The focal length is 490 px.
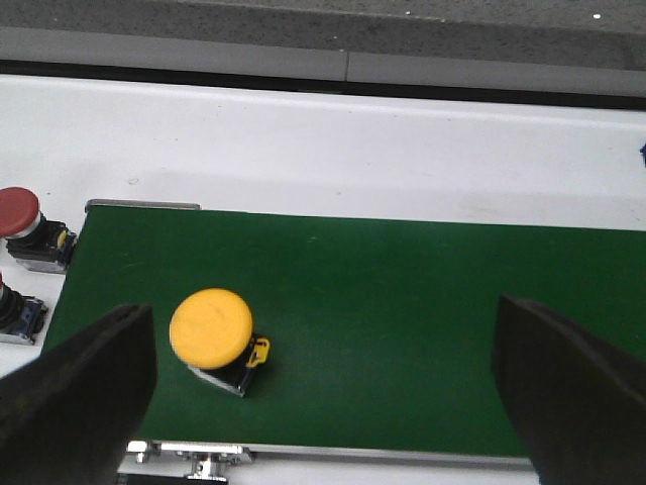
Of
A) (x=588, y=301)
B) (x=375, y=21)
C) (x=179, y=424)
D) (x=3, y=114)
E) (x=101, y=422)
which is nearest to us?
(x=101, y=422)

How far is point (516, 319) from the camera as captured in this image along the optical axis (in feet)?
0.306

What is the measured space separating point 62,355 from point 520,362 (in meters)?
0.077

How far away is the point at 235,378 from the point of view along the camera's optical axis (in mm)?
266

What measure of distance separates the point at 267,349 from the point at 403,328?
8.4cm

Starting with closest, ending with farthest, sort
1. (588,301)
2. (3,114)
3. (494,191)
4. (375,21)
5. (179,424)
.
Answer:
(179,424), (588,301), (375,21), (494,191), (3,114)

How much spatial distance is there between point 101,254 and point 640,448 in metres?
0.318

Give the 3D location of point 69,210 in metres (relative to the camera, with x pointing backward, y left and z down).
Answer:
(-0.413, 0.211, -0.008)

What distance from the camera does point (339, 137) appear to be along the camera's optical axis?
0.462 metres

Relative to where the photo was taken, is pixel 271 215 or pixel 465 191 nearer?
pixel 271 215

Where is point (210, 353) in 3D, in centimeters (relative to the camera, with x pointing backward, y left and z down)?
(-24.0, 5.5, 6.4)

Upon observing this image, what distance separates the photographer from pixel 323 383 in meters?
0.286

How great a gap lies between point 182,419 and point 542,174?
357 millimetres

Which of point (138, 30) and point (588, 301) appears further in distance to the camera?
point (138, 30)

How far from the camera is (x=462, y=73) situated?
467 mm

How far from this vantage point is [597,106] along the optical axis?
49.1 cm

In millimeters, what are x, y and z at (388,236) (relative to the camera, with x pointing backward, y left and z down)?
(-334, -43, 11)

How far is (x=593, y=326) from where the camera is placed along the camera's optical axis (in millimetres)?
307

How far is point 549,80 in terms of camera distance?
1.542 ft

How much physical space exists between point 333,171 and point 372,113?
0.259 ft

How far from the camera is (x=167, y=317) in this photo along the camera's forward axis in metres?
0.303

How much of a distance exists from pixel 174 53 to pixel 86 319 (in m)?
0.270

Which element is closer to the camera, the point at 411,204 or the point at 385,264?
the point at 385,264
